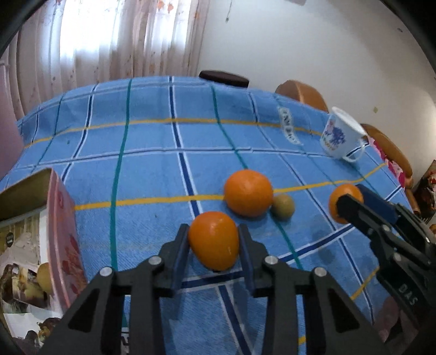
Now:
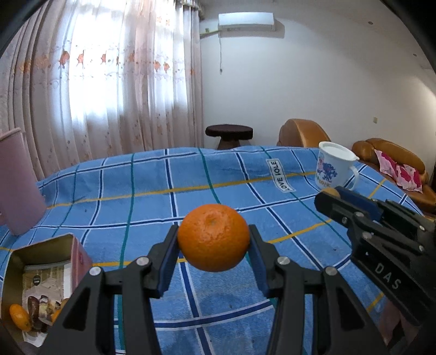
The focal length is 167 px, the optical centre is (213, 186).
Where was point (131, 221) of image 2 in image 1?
[124, 150]
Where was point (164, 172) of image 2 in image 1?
[166, 99]
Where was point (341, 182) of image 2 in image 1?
[346, 150]
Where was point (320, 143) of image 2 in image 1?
[333, 108]
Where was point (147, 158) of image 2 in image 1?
[148, 83]
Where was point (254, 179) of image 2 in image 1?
[264, 123]
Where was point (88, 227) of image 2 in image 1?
[71, 161]
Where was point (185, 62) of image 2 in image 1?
[191, 5]
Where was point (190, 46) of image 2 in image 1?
out of view
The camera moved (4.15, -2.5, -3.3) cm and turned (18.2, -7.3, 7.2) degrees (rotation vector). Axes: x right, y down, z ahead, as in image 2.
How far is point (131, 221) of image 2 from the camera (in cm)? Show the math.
Same point in image 1: (124, 150)
Lens distortion: too large to triangulate
Estimated depth ≈ 24.3 cm
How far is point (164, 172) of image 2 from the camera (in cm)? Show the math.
Same point in image 1: (166, 99)
Lens distortion: too large to triangulate
Estimated depth ≈ 32.8 cm
